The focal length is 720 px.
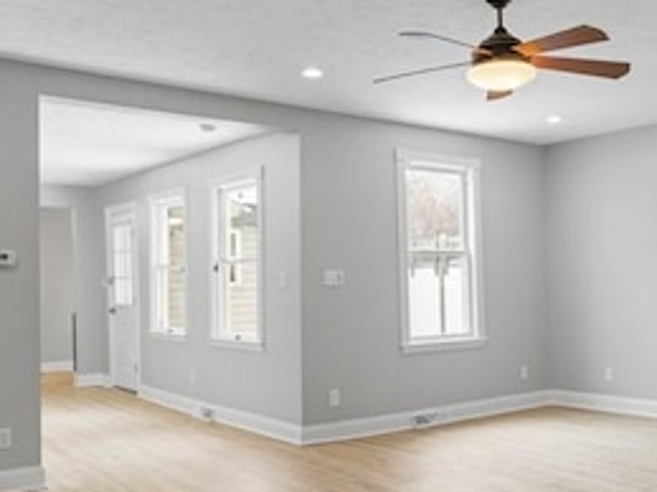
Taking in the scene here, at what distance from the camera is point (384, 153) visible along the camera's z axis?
655 cm

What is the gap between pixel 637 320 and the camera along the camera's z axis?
653cm

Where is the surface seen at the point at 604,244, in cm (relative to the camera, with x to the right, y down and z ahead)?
(279, -1, 687)

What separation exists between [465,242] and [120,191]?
4.96 metres

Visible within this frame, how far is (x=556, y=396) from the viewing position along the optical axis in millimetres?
7316

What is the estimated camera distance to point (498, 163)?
23.8 feet

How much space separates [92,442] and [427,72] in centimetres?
424

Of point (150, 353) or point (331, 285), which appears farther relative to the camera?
point (150, 353)

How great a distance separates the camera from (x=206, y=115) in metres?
5.82

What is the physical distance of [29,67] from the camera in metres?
5.19

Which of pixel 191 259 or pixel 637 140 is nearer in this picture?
pixel 637 140

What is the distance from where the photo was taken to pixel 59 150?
8.02m

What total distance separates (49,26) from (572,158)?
16.3 feet

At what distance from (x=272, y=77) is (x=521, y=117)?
2.32 meters

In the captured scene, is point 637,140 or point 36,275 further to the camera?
point 637,140

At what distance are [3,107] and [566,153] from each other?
5.05m

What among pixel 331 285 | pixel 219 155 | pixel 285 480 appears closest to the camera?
pixel 285 480

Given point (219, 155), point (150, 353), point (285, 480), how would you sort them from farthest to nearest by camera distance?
1. point (150, 353)
2. point (219, 155)
3. point (285, 480)

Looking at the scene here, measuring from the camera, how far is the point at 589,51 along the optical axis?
14.8 ft

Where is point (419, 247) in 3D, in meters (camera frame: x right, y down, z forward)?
(0.91, 0.02, 6.87)

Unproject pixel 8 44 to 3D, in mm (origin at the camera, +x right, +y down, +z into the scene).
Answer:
(-1856, -1196, 4802)

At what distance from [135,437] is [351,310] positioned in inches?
87.1

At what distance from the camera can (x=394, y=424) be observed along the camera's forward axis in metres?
6.33
